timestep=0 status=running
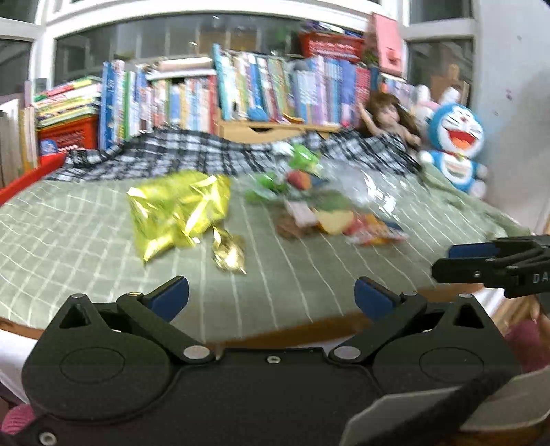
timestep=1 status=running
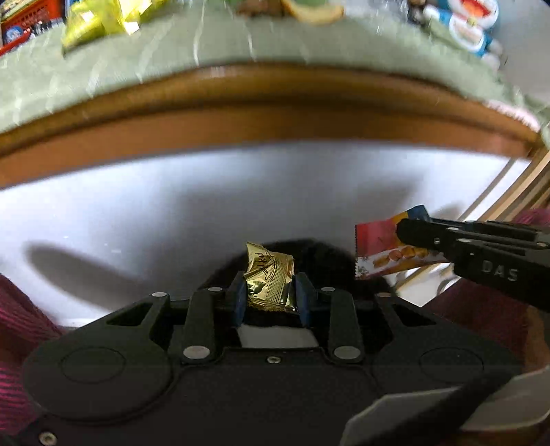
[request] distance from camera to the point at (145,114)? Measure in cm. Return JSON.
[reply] {"estimate_cm": 13.8}
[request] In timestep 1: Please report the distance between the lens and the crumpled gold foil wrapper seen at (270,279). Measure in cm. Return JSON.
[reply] {"estimate_cm": 14.2}
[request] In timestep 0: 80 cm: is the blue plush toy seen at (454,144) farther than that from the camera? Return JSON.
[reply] {"estimate": false}
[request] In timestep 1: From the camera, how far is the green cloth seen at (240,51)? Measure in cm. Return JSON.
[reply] {"estimate_cm": 11.5}
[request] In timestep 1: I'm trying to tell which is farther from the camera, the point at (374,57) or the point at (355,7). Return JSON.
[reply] {"estimate": "point at (355,7)"}
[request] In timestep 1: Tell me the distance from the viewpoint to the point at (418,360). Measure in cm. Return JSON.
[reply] {"estimate_cm": 5.0}
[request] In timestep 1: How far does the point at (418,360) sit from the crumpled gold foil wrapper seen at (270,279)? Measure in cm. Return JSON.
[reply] {"estimate_cm": 10.0}
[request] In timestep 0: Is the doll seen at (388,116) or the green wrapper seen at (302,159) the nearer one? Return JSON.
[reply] {"estimate": "green wrapper"}
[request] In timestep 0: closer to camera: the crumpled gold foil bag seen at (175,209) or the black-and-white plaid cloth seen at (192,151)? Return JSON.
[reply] {"estimate": "crumpled gold foil bag"}
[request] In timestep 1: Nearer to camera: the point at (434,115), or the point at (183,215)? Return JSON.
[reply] {"estimate": "point at (434,115)"}
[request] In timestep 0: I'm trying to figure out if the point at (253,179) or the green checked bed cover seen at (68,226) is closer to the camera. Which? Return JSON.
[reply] {"estimate": "green checked bed cover seen at (68,226)"}
